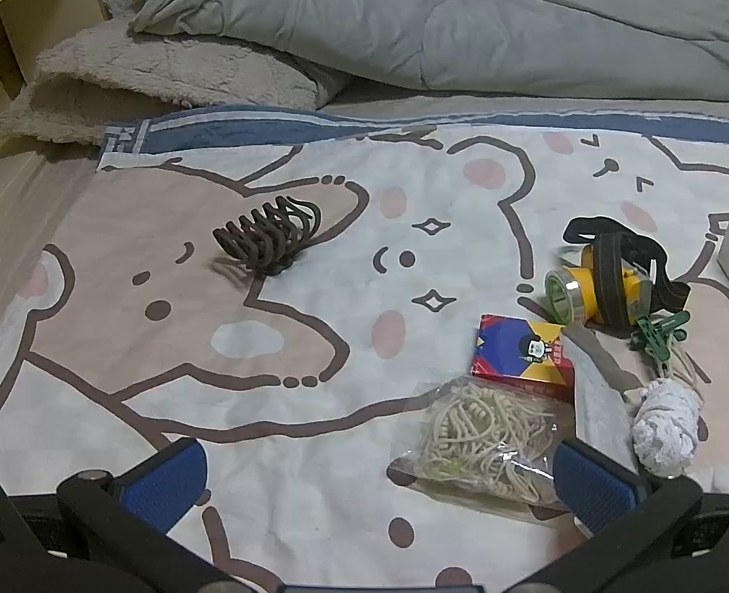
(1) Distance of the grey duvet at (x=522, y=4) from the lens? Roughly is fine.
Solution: 70 cm
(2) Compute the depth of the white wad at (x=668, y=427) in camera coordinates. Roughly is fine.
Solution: 28 cm
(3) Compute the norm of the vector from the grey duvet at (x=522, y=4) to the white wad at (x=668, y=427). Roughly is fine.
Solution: 68 cm
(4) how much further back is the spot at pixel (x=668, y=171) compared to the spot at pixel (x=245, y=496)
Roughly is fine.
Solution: 20 cm
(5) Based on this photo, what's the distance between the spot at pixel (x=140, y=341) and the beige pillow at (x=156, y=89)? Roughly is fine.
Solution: 38 cm
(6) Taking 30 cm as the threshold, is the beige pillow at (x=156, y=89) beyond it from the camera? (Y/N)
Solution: Y
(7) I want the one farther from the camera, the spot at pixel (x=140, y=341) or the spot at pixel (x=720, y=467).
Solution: the spot at pixel (x=140, y=341)
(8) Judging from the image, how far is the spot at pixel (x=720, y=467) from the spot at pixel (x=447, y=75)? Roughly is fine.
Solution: 62 cm
